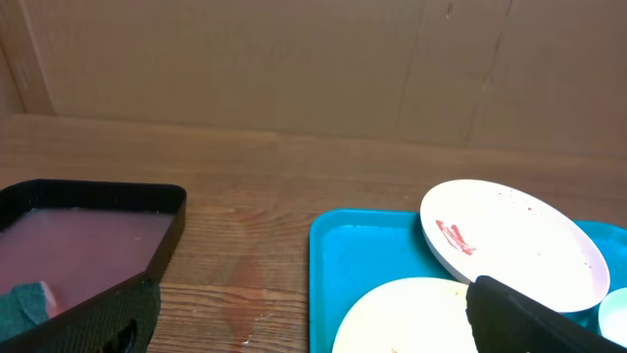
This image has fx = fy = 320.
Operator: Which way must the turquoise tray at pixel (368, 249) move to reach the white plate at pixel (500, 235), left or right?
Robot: Right
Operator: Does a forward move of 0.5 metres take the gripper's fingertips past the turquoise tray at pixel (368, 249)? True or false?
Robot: True
